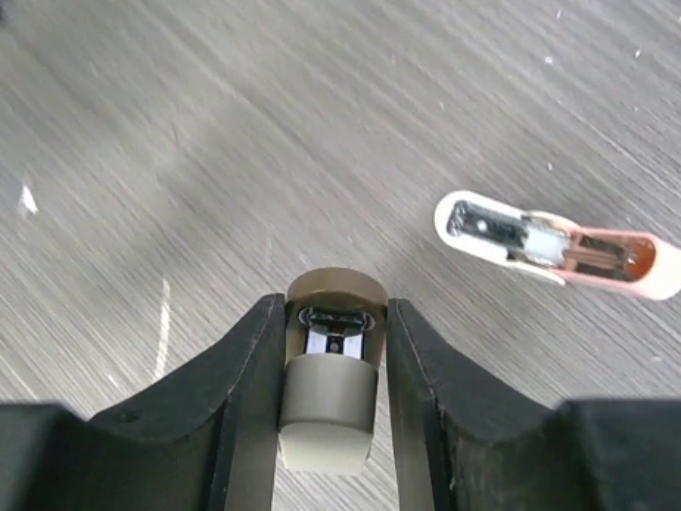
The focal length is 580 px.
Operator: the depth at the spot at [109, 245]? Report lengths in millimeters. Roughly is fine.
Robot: 315
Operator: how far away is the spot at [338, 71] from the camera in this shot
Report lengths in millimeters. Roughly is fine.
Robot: 302
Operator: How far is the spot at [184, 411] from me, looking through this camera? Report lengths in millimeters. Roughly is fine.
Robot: 76
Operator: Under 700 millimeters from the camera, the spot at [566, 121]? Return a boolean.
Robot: True
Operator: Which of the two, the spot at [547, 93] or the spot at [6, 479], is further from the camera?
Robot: spot at [547, 93]
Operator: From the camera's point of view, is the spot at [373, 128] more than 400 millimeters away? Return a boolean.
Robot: False
